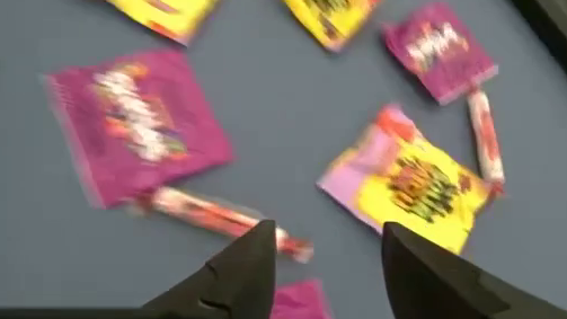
**If the robot picked up the yellow packet at <426, 195>, which horizontal direction would it need to carry it to reach the magenta packet at <141, 127>?**
left

**with the magenta packet at <141, 127> as reference, is the yellow packet at <426, 195> up or down in the image**
down

